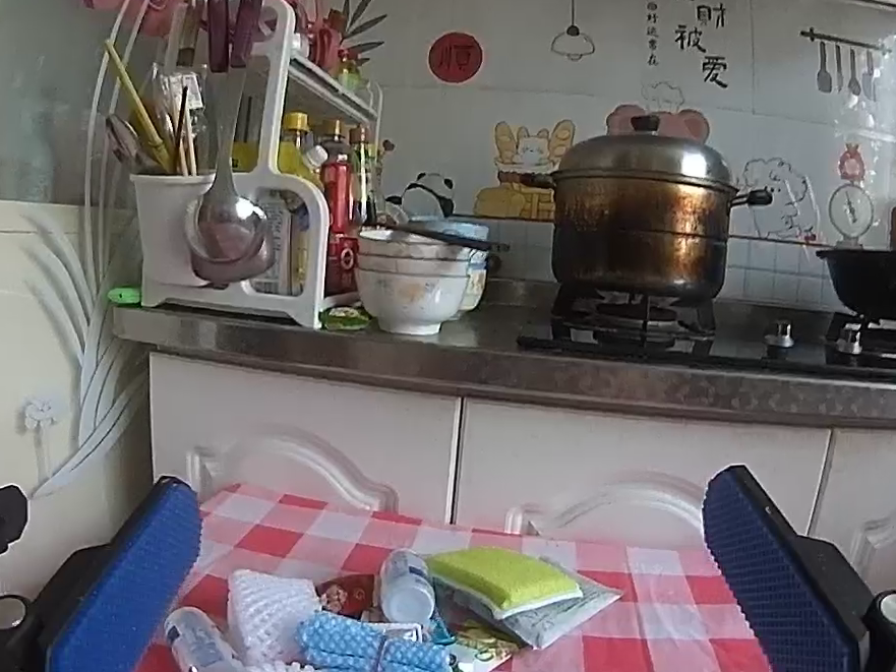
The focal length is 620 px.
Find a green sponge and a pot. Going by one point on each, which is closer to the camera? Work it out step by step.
Green sponge: pixel (508, 582), depth ≈ 45.4 cm
Pot: pixel (643, 200), depth ≈ 75.4 cm
Depths: 45.4 < 75.4
Closer: green sponge
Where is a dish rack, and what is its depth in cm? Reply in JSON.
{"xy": [287, 59], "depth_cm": 66.9}
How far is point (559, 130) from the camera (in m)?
1.12
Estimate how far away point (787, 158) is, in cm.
104.4
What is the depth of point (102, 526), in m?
0.75
